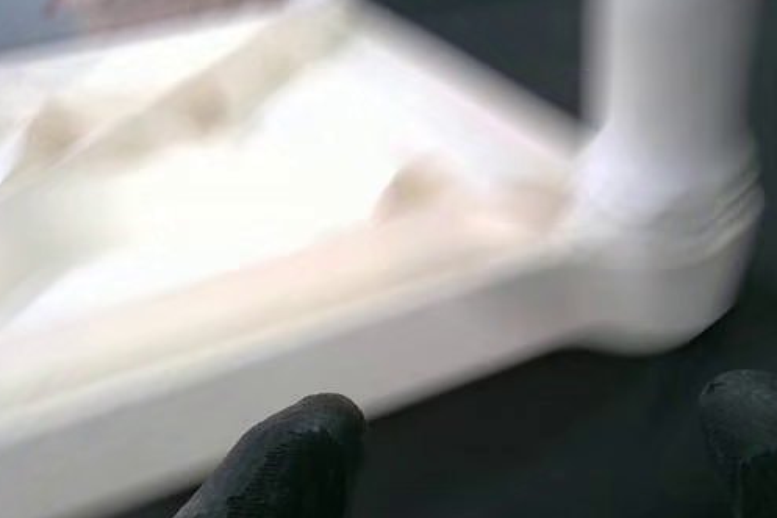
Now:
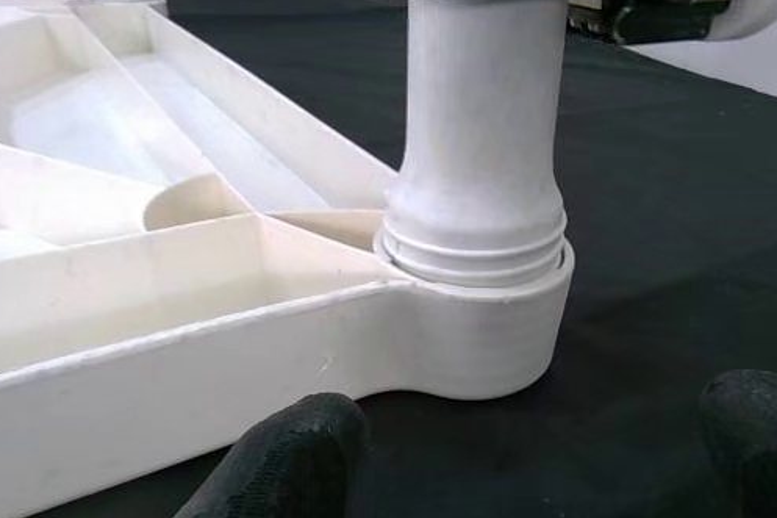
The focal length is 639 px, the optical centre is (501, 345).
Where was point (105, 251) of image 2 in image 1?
[356, 227]
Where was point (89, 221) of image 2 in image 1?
[333, 199]
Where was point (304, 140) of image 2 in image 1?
[496, 112]
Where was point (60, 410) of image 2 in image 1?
[341, 353]
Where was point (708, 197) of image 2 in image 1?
out of view
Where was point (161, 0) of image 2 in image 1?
out of view
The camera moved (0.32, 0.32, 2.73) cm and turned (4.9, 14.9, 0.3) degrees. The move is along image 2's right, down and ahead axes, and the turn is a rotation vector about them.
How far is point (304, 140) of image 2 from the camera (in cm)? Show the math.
Match in image 1: (496, 112)
Lens distortion: small
Without the rotation = (496, 112) rotated by (-4.9, -14.9, -0.3) degrees = (327, 166)
Shift in y = 166 - 140 = 26 px
Pixels from centre = 166 - 345 = -179 px
Depth = (focal length * move down - pixels from centre * move ahead) / shift = (639 * 0.32 - (-179) * 2.73) / 26 = (204.48 - (-488.67)) / 26 = 693.15 / 26 = 26.7 cm
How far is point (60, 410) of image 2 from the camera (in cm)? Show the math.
Match in image 1: (341, 353)
Lens distortion: small
Without the rotation = (341, 353) rotated by (-4.9, -14.9, -0.3) degrees = (146, 413)
Shift in x = 146 - 60 = 86 px
Pixels from centre = 146 - 501 = -355 px
Depth = (focal length * move right - pixels from centre * move ahead) / shift = (639 * 0.32 - (-355) * 2.73) / 86 = (204.48 - (-969.15)) / 86 = 1173.63 / 86 = 13.6 cm
